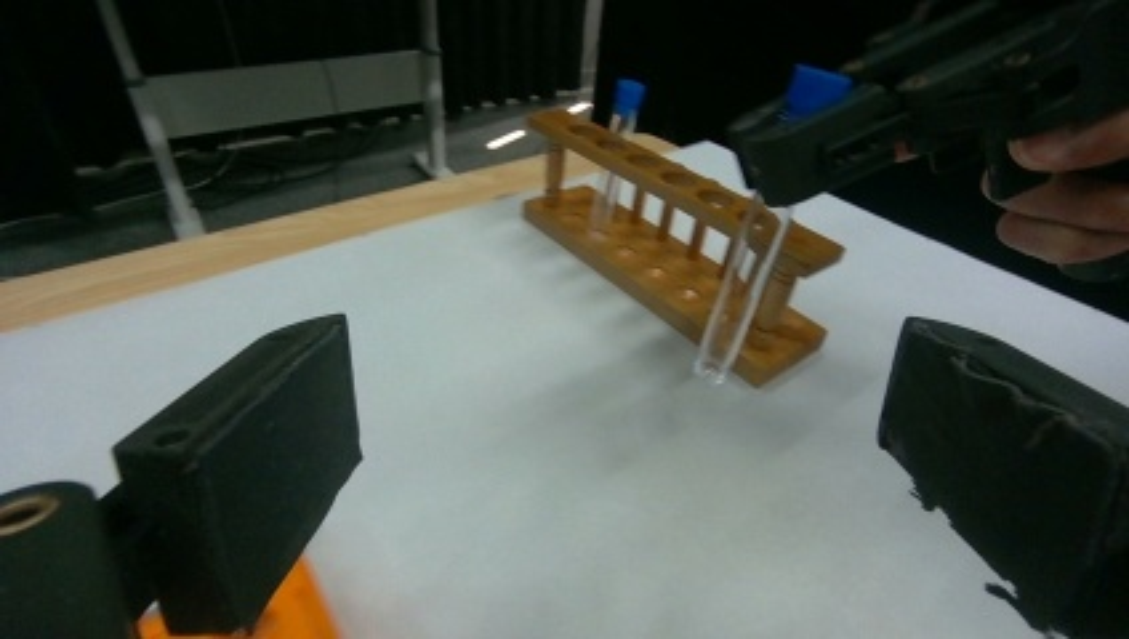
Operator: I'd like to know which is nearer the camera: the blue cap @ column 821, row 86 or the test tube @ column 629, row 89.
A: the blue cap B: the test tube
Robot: A
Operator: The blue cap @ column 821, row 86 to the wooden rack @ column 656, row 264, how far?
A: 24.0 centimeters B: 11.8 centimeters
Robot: A
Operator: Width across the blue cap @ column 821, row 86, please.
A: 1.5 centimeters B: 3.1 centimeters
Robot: A
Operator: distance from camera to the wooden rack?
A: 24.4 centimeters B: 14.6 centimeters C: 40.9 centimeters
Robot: C
